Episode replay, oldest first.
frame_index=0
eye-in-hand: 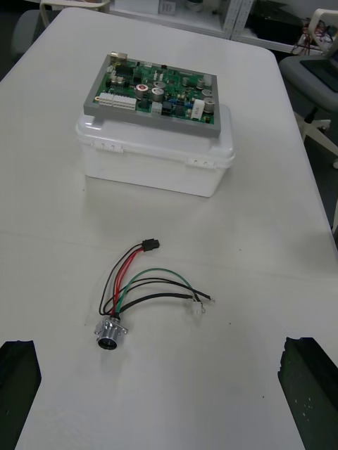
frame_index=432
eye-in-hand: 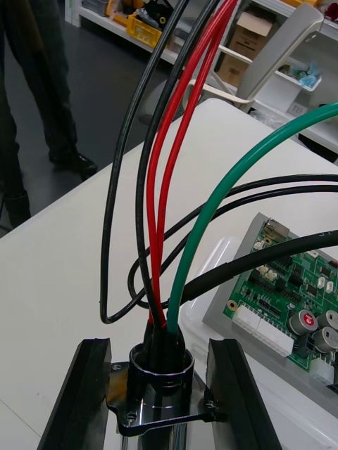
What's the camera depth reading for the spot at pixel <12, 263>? 371 millimetres
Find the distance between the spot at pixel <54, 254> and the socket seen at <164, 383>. 347 millimetres
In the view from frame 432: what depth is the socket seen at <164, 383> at 86 millimetres
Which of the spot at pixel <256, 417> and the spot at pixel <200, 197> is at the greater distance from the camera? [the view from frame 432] The spot at pixel <200, 197>
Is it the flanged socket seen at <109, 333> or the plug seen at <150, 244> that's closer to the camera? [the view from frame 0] The flanged socket
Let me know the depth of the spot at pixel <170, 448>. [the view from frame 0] 296 millimetres
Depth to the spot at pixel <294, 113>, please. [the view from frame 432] 2376 millimetres
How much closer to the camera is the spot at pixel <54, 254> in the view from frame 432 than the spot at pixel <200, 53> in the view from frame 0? 482 millimetres
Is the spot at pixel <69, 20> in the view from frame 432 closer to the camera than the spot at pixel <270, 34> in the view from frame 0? No
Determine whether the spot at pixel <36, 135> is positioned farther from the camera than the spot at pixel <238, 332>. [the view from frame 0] Yes
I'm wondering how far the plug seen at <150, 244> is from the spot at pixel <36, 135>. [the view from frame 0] 330 millimetres
